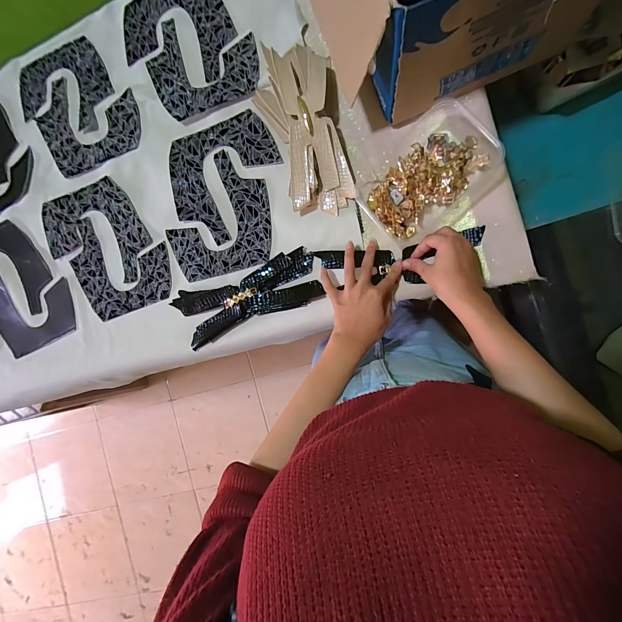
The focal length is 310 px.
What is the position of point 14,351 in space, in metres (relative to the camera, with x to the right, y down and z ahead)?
(-0.572, 0.078, 0.589)

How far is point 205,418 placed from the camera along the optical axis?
132.1 centimetres

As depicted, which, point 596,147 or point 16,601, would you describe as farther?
point 16,601

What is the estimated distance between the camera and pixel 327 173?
0.457m

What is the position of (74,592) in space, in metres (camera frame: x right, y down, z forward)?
(-1.076, 1.282, 1.390)

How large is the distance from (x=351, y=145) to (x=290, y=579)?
51.1cm

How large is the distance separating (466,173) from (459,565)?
456 mm

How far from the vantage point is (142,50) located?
51.3 cm

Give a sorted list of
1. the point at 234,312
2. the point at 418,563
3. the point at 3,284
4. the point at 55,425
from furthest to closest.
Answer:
the point at 55,425, the point at 3,284, the point at 234,312, the point at 418,563

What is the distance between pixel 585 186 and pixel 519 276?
0.861 feet

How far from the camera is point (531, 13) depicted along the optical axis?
0.323m

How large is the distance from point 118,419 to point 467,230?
1.521 meters

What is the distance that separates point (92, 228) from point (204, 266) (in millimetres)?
227

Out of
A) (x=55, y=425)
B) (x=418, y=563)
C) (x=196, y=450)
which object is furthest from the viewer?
(x=55, y=425)

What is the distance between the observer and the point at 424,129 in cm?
45.0

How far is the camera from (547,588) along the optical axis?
0.118 metres

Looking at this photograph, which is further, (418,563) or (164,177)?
(164,177)

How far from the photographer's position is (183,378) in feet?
4.357

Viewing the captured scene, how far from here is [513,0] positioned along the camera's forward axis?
11.79 inches

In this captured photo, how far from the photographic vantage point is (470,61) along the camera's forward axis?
36.1 centimetres

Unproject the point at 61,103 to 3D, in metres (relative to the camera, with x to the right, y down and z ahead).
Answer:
(-0.438, -0.363, 0.535)

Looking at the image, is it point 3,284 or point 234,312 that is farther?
point 3,284

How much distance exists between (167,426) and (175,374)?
0.227 meters
